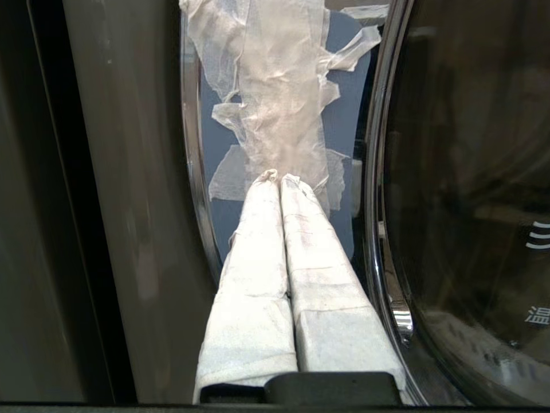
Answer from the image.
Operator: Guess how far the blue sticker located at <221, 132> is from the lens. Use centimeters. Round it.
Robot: 17 cm.
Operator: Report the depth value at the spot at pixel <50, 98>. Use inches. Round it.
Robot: 7 in.
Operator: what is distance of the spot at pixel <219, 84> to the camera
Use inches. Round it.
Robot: 6 in.
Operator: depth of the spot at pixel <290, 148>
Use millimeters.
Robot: 163 mm.
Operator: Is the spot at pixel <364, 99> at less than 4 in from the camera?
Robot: No.
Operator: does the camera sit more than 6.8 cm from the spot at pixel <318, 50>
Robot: Yes.
